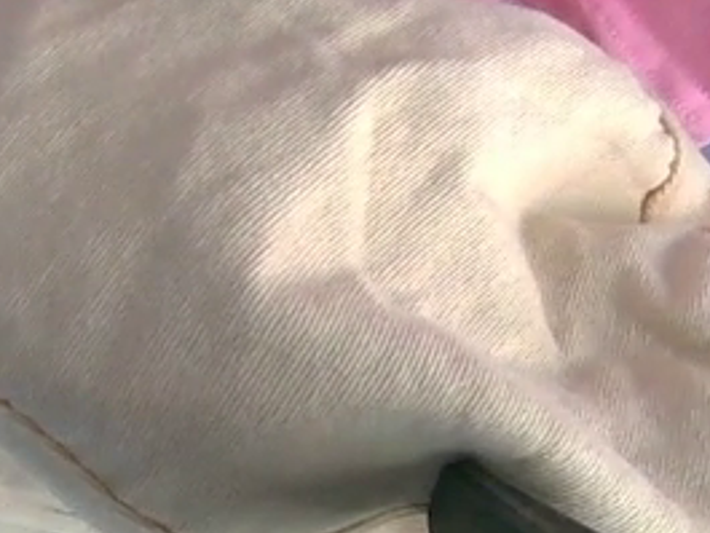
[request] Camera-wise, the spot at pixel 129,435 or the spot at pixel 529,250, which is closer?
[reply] The spot at pixel 129,435
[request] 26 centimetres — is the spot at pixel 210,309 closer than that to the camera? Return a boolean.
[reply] True
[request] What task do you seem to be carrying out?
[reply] You seem to be handling or reaching for a piece of cream-coloured fabric, though the exact task isn't clear.
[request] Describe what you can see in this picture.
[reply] A close-up of wrinkled cream or beige twill fabric with brown stitching fills most of the view, with some pink material at the upper right and a dark object at the bottom edge.
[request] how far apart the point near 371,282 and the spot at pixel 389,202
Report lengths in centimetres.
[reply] Approx. 1.3 centimetres
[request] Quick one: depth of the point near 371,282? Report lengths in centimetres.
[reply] Approx. 13.9 centimetres
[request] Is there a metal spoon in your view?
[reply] No, there is no metal spoon in view.
